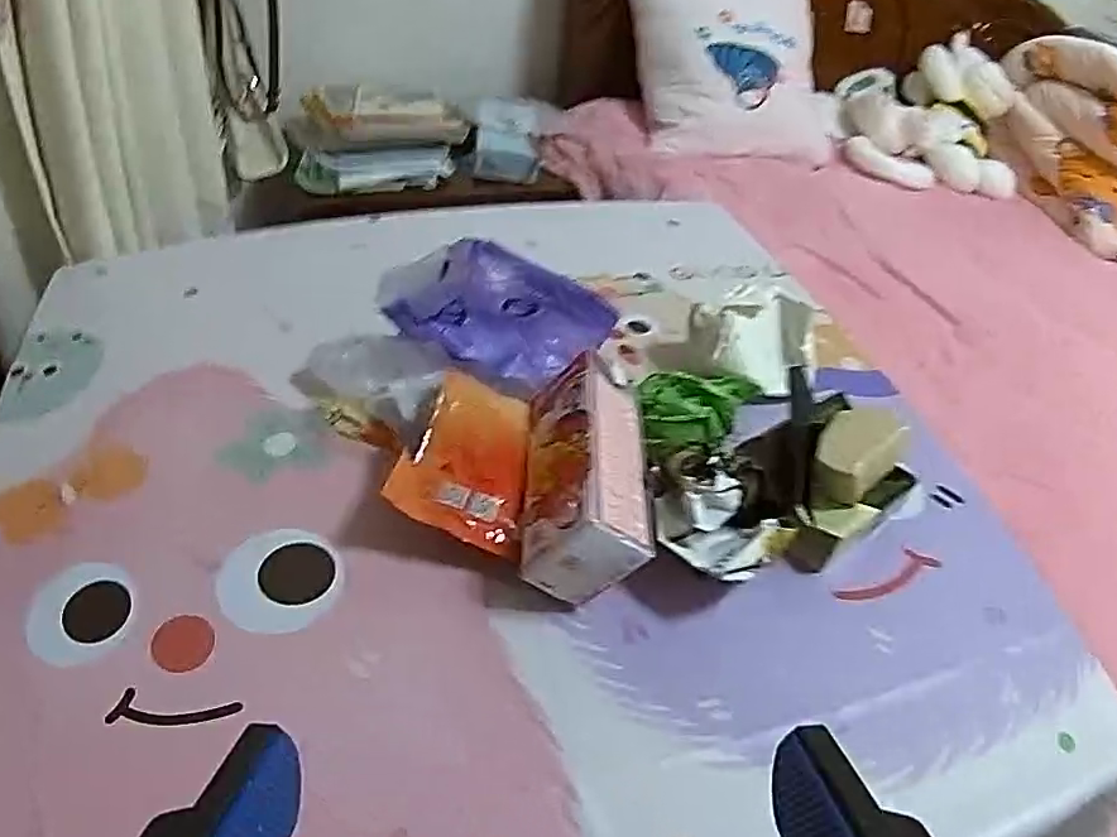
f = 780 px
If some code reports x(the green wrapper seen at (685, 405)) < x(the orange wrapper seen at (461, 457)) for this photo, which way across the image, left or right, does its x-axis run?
left
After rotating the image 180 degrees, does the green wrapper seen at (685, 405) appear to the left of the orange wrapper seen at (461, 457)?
yes
